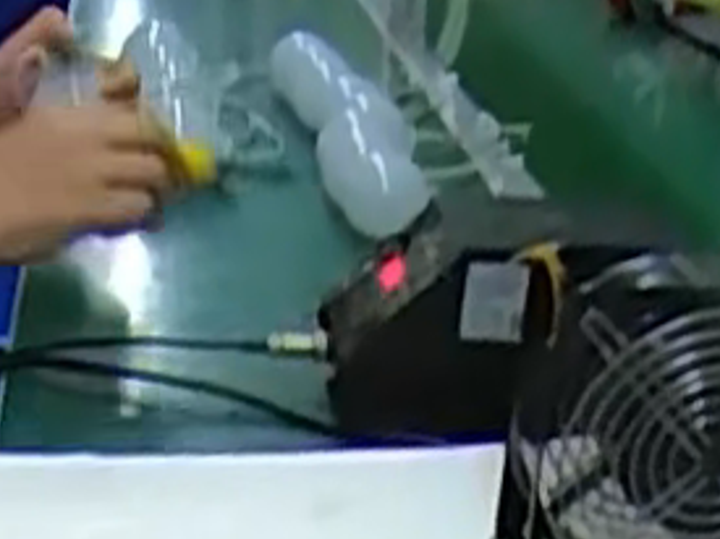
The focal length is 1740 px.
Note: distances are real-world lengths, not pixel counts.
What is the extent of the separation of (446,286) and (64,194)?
0.670 ft

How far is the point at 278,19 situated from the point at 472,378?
45.78 inches

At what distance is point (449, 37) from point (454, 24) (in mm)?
97

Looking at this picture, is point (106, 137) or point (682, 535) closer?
point (682, 535)

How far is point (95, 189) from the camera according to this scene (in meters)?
0.930

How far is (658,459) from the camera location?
0.744 metres

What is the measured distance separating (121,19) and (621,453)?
4.782 ft

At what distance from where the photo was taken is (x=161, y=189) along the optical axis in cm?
93.5

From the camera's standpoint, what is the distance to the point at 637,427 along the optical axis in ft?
2.438

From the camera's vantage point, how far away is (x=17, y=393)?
0.939 m

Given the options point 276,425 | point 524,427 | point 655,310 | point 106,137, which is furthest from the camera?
point 106,137

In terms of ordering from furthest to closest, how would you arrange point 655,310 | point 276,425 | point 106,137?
point 106,137 > point 276,425 > point 655,310

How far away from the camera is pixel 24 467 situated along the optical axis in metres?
0.764

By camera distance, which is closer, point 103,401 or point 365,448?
point 365,448

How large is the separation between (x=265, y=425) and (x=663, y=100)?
1490 mm

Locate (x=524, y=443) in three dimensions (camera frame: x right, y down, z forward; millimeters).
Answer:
(75, 80, 792)

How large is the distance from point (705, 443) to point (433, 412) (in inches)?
6.26

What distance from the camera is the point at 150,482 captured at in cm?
77.9

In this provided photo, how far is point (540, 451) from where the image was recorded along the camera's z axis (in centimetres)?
76.9

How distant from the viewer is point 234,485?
2.565 ft

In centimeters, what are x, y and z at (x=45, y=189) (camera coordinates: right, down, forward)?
(-16.0, -4.1, 91.2)

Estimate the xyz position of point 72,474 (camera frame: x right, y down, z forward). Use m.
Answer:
(-0.125, 0.090, 0.771)

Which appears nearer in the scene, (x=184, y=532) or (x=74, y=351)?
(x=184, y=532)
